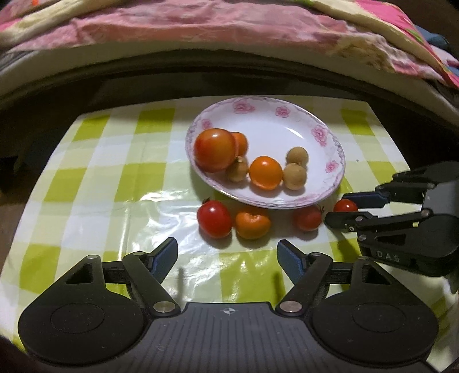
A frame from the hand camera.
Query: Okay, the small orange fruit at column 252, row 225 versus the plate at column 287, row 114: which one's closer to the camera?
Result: The small orange fruit
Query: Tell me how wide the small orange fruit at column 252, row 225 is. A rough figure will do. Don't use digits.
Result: Thirty-three millimetres
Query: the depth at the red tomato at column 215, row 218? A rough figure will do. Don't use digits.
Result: One hundred eighty-six millimetres
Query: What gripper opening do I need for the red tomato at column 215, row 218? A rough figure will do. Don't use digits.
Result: Twenty-nine millimetres
